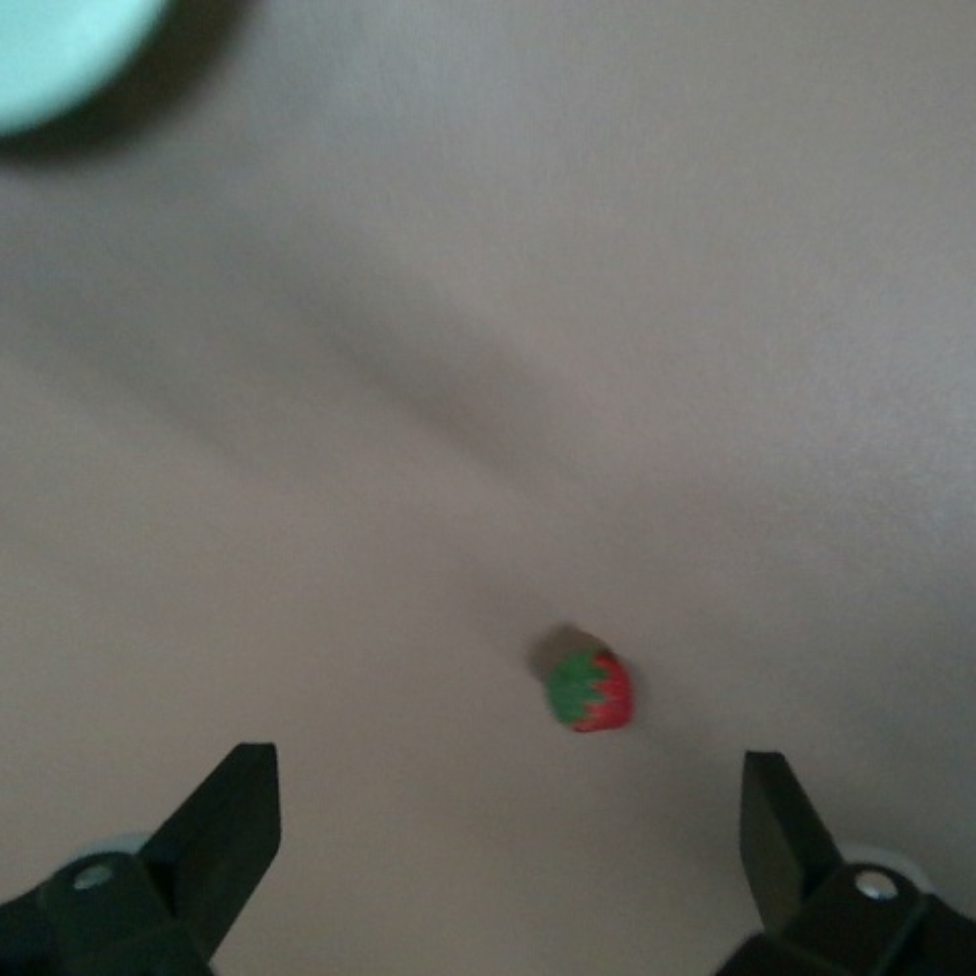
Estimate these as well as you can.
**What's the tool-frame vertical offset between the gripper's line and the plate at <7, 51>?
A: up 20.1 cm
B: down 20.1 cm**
A: up 20.1 cm

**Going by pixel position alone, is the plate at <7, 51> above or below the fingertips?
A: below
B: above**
B: above

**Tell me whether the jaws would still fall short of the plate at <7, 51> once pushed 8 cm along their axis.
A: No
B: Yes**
B: Yes

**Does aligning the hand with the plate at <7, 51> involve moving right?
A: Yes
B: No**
B: No

